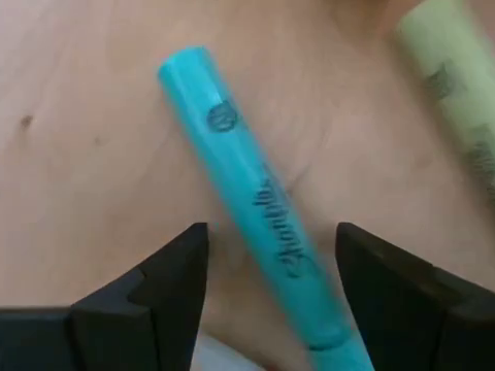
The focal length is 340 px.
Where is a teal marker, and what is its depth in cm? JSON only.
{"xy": [261, 210], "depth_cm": 9.4}
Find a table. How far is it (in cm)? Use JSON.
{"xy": [30, 155], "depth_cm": 11.1}
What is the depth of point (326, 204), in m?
0.112
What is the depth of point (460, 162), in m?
0.114
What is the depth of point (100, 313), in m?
0.044
